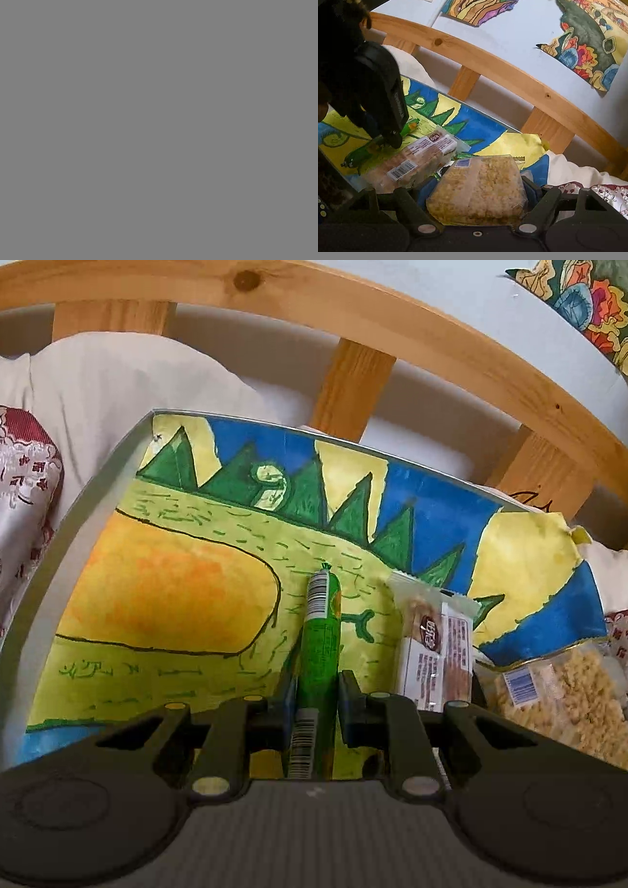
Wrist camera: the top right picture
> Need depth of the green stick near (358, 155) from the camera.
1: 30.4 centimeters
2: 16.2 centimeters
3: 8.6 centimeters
2
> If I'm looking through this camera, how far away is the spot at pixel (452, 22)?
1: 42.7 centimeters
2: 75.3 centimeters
1
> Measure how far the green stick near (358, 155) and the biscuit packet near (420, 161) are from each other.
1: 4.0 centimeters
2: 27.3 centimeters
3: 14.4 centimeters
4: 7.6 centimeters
4
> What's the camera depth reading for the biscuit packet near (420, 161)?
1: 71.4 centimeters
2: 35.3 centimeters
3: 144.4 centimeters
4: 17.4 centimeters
4
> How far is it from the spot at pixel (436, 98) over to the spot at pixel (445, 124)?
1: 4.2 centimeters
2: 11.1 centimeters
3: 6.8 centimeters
3
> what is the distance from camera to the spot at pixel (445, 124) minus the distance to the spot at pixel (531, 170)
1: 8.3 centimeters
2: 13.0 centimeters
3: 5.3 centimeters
3
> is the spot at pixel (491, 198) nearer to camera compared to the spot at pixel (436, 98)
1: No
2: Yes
2
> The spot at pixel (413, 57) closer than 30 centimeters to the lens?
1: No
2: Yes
1
